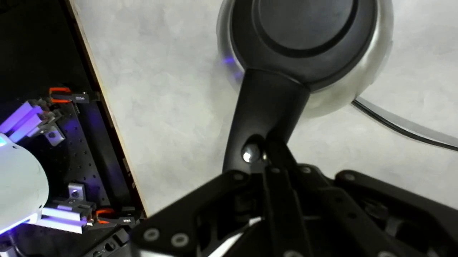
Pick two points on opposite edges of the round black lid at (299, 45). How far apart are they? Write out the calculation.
Physical span: about 8.0 cm
Edges: (232, 45), (368, 45)
Span in the image = 368 - 232 = 136 px
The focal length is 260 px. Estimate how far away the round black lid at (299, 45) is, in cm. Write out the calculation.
Distance = focal length * physical span / span in the image = 260 * 8.0 / 136 = 15.3 cm
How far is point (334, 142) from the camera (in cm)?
38.3
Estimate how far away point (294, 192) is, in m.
0.102
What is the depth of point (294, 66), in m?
0.155
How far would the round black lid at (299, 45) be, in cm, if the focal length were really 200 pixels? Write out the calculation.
Distance = focal length * physical span / span in the image = 200 * 8.0 / 136 = 11.8 cm
